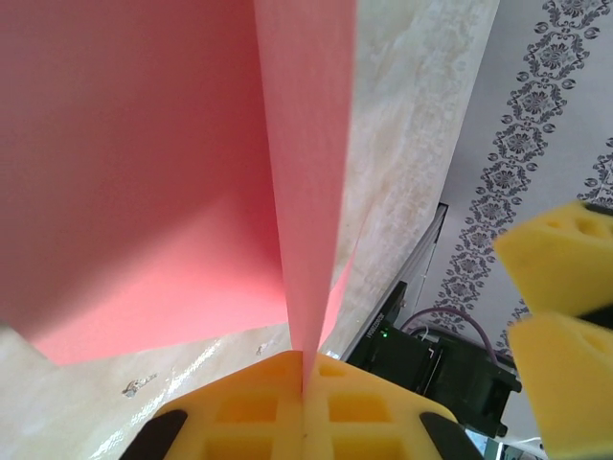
Measure how far the pink-red paper at pixel column 170, row 210 is from the gripper's fingertips.
[1] 17 cm
[2] 10 cm
[3] 6 cm
[3] 6 cm
